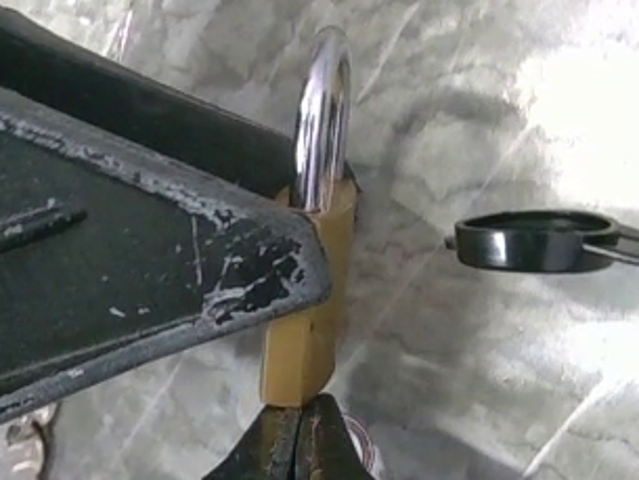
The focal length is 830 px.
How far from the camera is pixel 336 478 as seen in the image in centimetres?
9.9

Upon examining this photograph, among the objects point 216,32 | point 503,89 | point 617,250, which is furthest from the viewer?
point 216,32

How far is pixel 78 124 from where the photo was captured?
0.379 ft

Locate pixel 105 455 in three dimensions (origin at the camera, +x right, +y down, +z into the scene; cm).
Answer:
(-5.6, 5.6, 21.2)

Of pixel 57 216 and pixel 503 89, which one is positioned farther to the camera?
pixel 503 89

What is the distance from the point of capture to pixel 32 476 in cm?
23.2

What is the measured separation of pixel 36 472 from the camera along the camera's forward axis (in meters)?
0.231

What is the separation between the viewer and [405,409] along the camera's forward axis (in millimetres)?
150

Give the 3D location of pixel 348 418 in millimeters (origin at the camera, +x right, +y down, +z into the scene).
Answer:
(6, 35, 159)

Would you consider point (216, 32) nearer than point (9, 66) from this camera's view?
No

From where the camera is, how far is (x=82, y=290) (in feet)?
0.390

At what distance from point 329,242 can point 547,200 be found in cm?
3.7

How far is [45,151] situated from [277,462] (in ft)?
0.173

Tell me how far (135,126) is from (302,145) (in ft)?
0.145

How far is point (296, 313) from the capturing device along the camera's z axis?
0.126 metres

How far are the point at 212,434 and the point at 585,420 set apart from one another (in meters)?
0.089

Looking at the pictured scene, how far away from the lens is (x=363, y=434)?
0.156m

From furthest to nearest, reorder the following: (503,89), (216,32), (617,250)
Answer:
(216,32), (503,89), (617,250)

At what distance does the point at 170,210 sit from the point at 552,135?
0.063m

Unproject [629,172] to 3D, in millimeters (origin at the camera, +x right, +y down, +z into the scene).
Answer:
(47, -10, 126)

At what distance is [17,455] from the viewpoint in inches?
9.32

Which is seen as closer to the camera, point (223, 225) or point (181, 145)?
point (223, 225)

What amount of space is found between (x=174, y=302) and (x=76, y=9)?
148 mm
